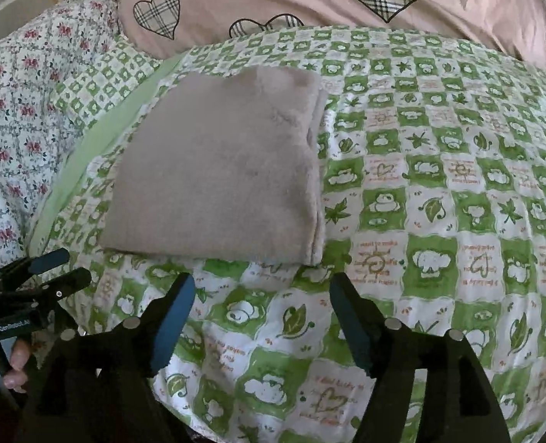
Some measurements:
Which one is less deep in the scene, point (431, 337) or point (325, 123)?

Point (431, 337).

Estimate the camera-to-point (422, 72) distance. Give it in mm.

Approx. 260 millimeters.

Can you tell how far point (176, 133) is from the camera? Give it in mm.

Approx. 224 millimeters.

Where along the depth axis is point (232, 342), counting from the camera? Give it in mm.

Approx. 143 millimeters.

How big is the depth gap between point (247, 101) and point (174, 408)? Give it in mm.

Approx. 98 millimeters.

